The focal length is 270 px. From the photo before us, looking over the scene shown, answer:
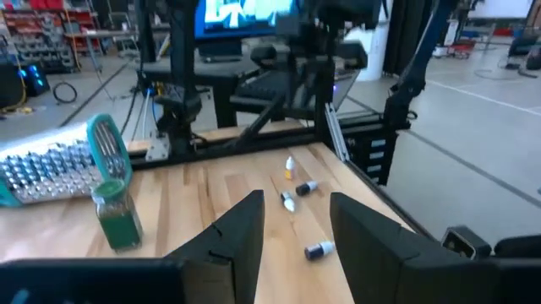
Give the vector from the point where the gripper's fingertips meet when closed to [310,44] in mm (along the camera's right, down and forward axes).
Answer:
(48, -189, 310)

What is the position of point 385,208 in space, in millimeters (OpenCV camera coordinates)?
(204, 97, 496)

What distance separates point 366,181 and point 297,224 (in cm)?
19.5

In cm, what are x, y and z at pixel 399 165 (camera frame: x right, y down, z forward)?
(100.7, 9.0, 217.2)

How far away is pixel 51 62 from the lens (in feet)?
14.63

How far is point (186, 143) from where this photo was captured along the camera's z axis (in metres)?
0.65

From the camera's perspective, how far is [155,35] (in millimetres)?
1033

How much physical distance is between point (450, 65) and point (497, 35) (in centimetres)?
84.0

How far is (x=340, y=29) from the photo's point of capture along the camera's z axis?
452mm

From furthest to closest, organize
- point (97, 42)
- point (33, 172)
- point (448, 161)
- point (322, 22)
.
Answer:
point (97, 42)
point (448, 161)
point (33, 172)
point (322, 22)

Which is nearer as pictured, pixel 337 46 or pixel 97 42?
pixel 337 46

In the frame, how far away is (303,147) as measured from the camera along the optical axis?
0.72 meters

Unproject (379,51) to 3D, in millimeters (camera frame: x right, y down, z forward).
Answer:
(1451, -1395, 3692)

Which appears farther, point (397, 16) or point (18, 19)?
point (18, 19)

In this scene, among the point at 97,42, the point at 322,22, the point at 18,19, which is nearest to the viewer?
the point at 322,22

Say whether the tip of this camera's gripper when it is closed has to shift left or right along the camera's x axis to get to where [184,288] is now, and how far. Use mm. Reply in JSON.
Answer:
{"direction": "left", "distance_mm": 22}

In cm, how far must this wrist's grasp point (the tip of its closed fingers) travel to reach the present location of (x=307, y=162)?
54.1

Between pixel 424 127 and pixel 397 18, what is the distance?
59.25 inches

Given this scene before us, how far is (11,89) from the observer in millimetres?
3363

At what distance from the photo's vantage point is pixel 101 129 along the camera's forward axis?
0.51 metres

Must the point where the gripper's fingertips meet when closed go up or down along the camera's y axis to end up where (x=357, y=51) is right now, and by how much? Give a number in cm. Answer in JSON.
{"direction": "up", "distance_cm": 17.0}

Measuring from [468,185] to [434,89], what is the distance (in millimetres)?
2513

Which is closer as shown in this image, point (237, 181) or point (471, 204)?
point (237, 181)

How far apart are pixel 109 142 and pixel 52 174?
0.11 meters

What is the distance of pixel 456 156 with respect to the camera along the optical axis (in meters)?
2.27

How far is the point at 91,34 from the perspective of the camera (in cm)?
451.1

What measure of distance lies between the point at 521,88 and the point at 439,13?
4.66 meters
